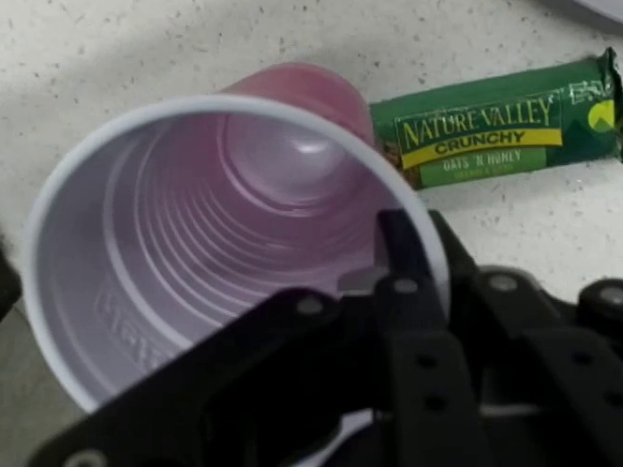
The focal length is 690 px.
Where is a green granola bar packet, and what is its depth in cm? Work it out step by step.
Pixel: (539, 118)
Edges: (493, 78), (515, 173)
Apparent size = √((515 − 493)² + (173 − 78)²) = 98 px
True size ≈ 4.1 cm
Distance from the camera = focal length × true size ÷ apparent size = 690 × 4.1 ÷ 98 = 28.9 cm
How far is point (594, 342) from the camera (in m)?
0.101
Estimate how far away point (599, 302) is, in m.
0.118
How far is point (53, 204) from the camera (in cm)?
15.5
